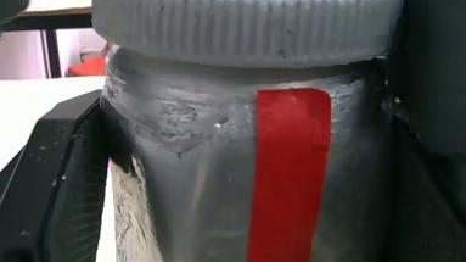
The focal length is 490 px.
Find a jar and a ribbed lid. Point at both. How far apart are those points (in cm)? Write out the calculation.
Jar: pixel (231, 232), depth ≈ 7.0 cm
Ribbed lid: pixel (247, 11), depth ≈ 6.1 cm
Difference in the image plane ≈ 3.1 cm
Depth difference = 7.0 - 6.1 = 0.9 cm
Straight-line distance = √(difference in the image plane² + depth difference²) = √(3.1² + 0.9²) = 3.2 cm
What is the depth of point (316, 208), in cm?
6.9
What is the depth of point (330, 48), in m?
0.063
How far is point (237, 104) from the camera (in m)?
0.065
